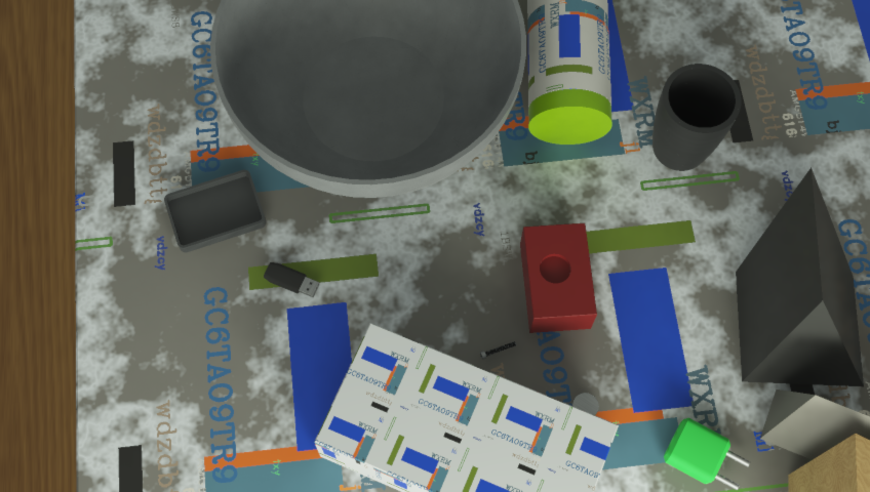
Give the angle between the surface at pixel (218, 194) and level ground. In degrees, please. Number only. 0
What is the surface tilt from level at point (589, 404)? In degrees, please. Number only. 0
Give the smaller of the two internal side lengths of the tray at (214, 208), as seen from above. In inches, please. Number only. 1.7
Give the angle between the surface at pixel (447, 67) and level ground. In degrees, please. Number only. 34
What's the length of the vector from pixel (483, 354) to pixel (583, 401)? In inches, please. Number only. 3.2
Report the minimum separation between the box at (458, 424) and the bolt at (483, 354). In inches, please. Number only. 0.8
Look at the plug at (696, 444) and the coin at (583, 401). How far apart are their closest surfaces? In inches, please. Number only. 2.2
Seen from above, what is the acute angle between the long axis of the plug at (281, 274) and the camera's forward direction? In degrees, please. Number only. 68
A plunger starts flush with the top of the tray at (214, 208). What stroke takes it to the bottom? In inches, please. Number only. 0.3
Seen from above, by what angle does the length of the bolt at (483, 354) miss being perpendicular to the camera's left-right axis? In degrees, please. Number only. 68
